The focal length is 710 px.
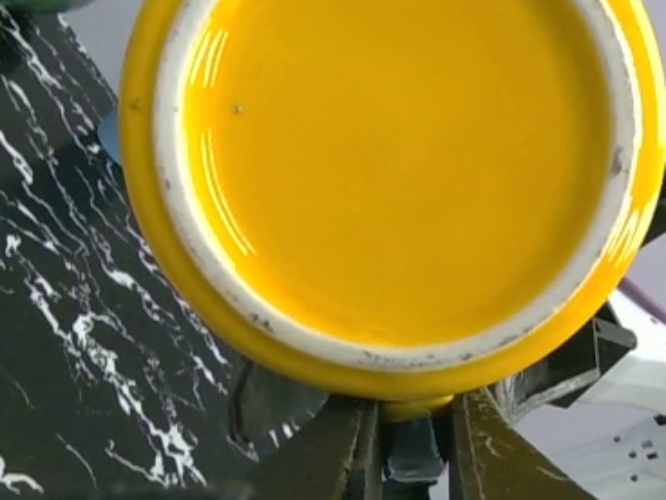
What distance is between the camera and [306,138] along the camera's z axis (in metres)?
0.104

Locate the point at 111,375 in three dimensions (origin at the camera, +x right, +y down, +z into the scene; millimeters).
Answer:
(-167, 97, 558)

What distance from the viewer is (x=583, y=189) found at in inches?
3.89

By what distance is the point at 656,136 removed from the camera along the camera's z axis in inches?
3.78

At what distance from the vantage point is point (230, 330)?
10.7 cm

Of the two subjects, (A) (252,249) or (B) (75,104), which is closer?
(A) (252,249)

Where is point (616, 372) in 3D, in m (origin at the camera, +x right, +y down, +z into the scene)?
(0.157, 0.068, 0.372)

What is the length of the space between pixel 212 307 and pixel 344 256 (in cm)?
2.1

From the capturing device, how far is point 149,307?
647 mm

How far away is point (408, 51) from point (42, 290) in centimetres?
50.7

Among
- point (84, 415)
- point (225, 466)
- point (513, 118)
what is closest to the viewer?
point (513, 118)

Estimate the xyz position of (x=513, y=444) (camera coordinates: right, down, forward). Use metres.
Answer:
(0.025, 0.027, 0.094)

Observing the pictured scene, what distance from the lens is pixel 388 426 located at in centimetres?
12.2

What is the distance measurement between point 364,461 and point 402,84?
53 mm

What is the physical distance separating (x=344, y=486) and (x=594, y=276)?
0.154 feet

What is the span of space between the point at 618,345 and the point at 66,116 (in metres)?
0.559

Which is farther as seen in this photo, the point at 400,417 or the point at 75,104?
the point at 75,104

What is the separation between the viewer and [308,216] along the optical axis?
0.106 m

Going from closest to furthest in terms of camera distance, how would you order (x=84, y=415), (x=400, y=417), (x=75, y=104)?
(x=400, y=417)
(x=84, y=415)
(x=75, y=104)

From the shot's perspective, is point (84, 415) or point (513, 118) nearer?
point (513, 118)

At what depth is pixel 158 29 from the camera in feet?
0.340

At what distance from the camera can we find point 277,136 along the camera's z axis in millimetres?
105

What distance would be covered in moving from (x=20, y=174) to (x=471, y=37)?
1.881 ft
